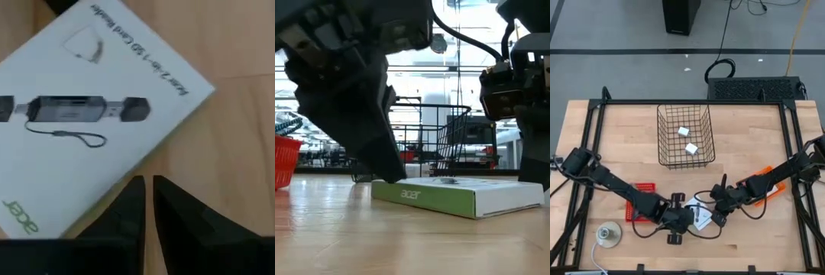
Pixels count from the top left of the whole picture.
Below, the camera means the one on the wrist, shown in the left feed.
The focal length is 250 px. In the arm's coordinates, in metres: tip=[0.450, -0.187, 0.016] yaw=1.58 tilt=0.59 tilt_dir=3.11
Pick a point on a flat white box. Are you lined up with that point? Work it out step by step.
Flat white box: at (68, 121)
Going straight down, the gripper lands at: (142, 185)
Error right in the picture ≈ -0.037 m
Error up in the picture ≈ 0.029 m
Picture right, in the arm's axes = (cos(yaw), sin(yaw)) = (cos(1.58), sin(1.58)) = (-0.009, 1.000)
Picture up, in the arm's axes = (-sin(yaw), cos(yaw)) = (-1.000, -0.009)
Move = error right · picture right + error up · picture up = -0.037 · (-0.009, 1.000) + 0.029 · (-1.000, -0.009) = (-0.029, -0.037) m
New position = tip + move = (0.450, -0.187) + (-0.029, -0.037) = (0.421, -0.224) m
Distance to move = √((-0.029)² + (-0.037)²) = 0.047 m
Lined up (within 0.02 m)? 0.047 ≥ 0.02, so no
